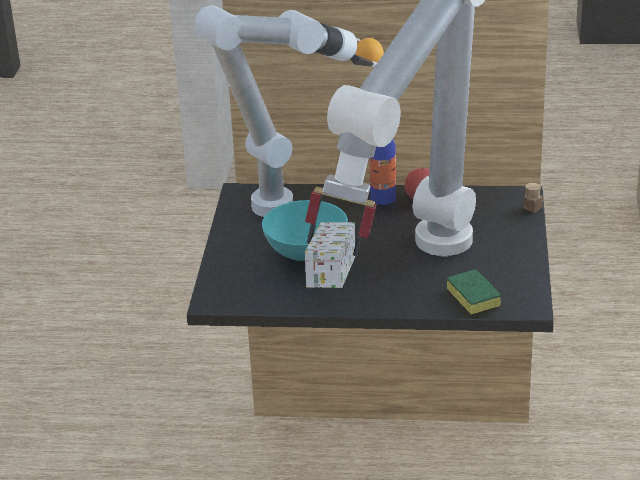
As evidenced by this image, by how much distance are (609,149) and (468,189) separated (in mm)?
2385

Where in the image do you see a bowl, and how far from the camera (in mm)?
[293, 228], 3256 mm

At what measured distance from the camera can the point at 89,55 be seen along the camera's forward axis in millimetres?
6244

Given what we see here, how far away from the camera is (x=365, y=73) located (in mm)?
3564

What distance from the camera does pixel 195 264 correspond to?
4.840 meters

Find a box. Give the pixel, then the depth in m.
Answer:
(330, 255), 2.727 m

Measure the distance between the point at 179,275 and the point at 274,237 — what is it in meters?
1.615

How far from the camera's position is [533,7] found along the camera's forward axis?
135.27 inches

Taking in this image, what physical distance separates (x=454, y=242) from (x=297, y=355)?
0.995 metres

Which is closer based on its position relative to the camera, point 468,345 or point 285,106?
point 285,106

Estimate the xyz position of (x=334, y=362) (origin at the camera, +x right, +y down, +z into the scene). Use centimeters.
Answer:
(4.0, 33.5, 403.9)

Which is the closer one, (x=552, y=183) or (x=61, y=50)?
(x=552, y=183)

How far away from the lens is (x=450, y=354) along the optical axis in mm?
3991

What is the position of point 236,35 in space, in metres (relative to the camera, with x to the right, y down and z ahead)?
(-0.173, -0.423, 3.050)

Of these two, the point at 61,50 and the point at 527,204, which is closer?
the point at 527,204

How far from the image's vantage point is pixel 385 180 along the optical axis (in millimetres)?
3335

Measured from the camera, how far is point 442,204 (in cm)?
312.3

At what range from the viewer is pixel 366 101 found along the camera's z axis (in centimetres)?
270.4

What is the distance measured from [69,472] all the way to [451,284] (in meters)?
1.443
